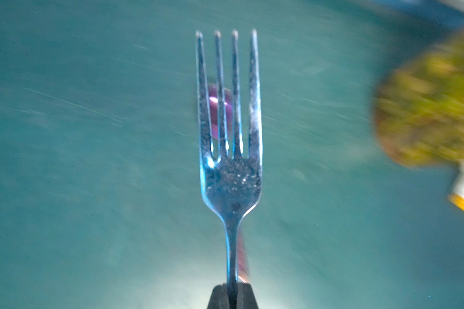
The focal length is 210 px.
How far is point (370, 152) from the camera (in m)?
0.316
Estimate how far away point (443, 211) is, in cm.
34.6
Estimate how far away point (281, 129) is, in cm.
28.1
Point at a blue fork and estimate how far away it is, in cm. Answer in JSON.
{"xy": [223, 192], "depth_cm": 8.7}
